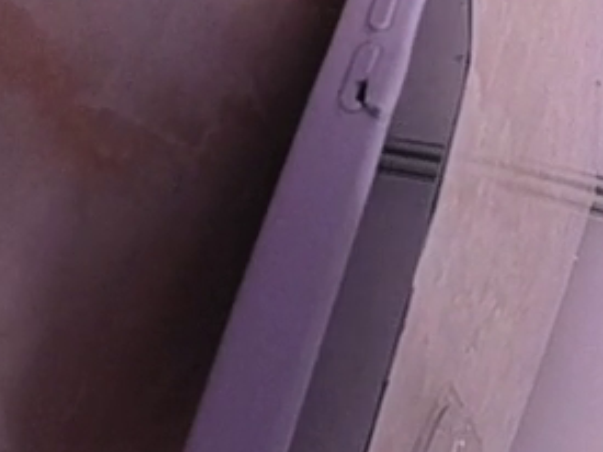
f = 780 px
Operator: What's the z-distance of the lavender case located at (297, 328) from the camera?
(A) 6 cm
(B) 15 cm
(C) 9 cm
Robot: (C)
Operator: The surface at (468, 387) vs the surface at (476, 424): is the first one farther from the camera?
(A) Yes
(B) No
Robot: (B)
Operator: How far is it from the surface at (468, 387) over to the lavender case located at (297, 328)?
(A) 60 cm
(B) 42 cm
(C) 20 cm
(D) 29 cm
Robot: (D)
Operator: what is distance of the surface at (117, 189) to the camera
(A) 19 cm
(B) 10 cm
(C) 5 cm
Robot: (B)
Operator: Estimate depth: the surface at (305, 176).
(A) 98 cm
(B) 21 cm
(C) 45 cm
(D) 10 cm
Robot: (D)
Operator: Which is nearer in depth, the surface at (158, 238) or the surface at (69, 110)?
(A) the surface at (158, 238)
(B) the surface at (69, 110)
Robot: (B)
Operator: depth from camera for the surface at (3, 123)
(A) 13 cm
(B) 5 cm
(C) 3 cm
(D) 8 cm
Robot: (D)
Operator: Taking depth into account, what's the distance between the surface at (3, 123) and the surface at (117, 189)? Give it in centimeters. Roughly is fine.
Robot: 2 cm
